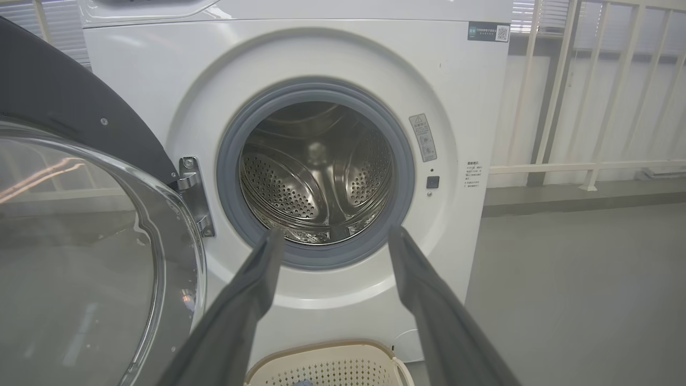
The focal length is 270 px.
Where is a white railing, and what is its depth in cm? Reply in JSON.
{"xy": [563, 165], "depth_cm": 141.8}
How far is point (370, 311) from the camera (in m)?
0.538
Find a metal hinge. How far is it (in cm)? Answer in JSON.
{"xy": [191, 189], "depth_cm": 39.8}
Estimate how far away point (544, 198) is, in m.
1.430
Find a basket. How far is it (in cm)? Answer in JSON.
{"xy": [349, 362], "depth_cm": 54.9}
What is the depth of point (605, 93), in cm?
124.6
